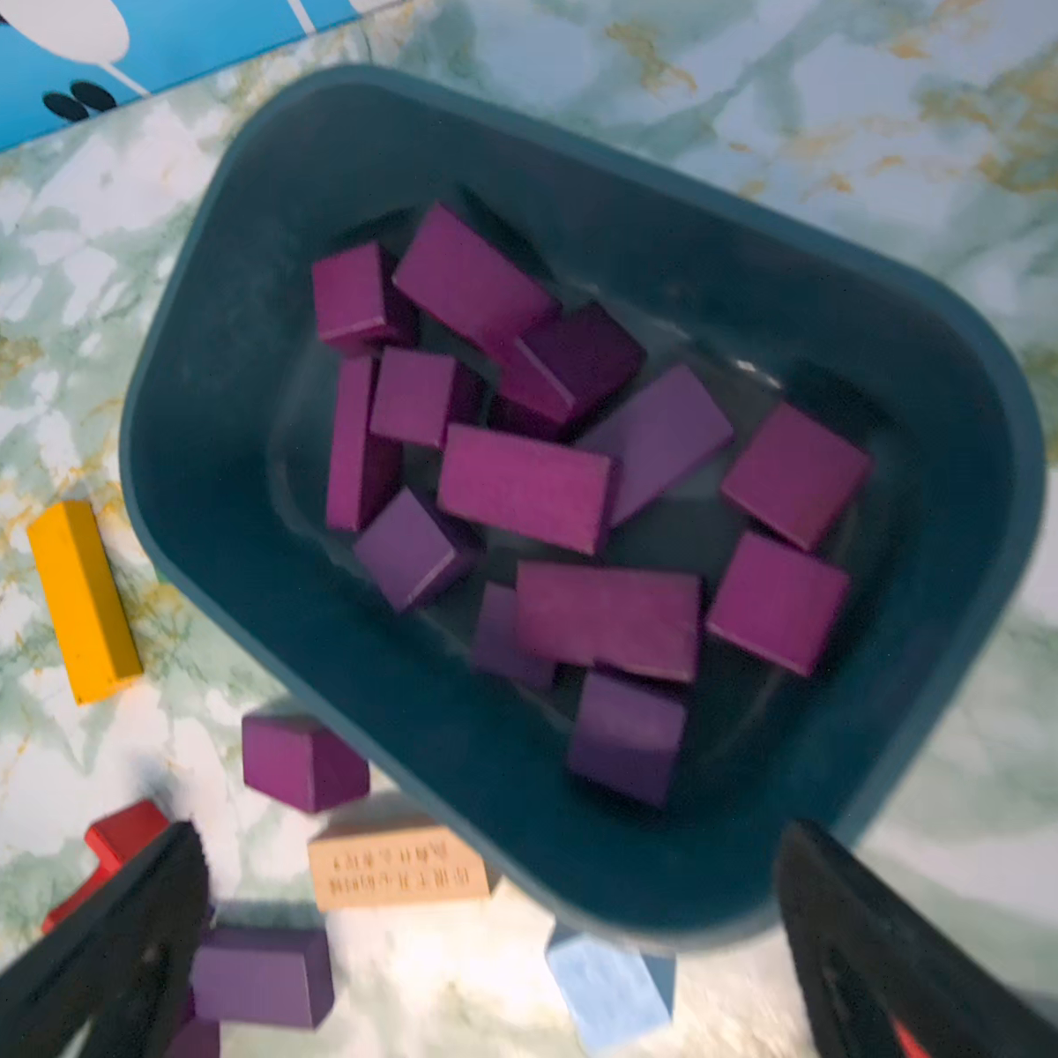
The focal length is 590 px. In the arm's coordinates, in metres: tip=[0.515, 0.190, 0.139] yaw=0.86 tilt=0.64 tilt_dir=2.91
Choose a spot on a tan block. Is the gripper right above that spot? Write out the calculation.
Tan block: at (409, 861)
Where the gripper would land: (574, 725)
Error right in the picture ≈ -0.064 m
Error up in the picture ≈ -0.054 m
Picture right, in the arm's axes = (cos(yaw), sin(yaw)) = (cos(0.86), sin(0.86)) = (0.652, 0.758)
Picture up, in the arm's axes = (-sin(yaw), cos(yaw)) = (-0.758, 0.652)
Move = error right × picture right + error up × picture up = -0.064 × (0.652, 0.758) + (-0.054) × (-0.758, 0.652) = (-0.001, -0.084) m
New position = tip + move = (0.515, 0.190) + (-0.001, -0.084) = (0.514, 0.106) m
Distance to move = √((-0.001)² + (-0.084)²) = 0.084 m
Lined up (within 0.02 m)? 0.084 ≥ 0.02, so no
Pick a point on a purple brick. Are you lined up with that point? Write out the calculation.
Purple brick: at (797, 475)
Where the gripper would land: (574, 725)
Error right in the picture ≈ 0.063 m
Error up in the picture ≈ 0.068 m
Picture right, in the arm's axes = (cos(yaw), sin(yaw)) = (cos(0.86), sin(0.86)) = (0.652, 0.758)
Picture up, in the arm's axes = (-sin(yaw), cos(yaw)) = (-0.758, 0.652)
Move = error right × picture right + error up × picture up = 0.063 × (0.652, 0.758) + 0.068 × (-0.758, 0.652) = (-0.010, 0.092) m
New position = tip + move = (0.515, 0.190) + (-0.010, 0.092) = (0.505, 0.282) m
Distance to move = √((-0.010)² + 0.092²) = 0.093 m
Lined up (within 0.02 m)? 0.093 ≥ 0.02, so no
